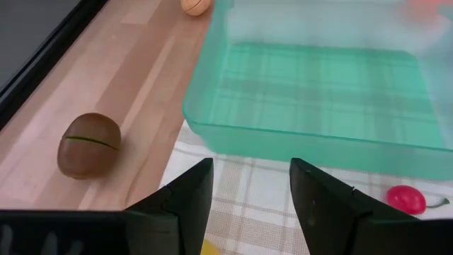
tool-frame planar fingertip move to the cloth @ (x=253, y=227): right by 0.011 m and down by 0.091 m
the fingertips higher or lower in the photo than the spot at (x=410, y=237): higher
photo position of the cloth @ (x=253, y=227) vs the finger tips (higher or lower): lower
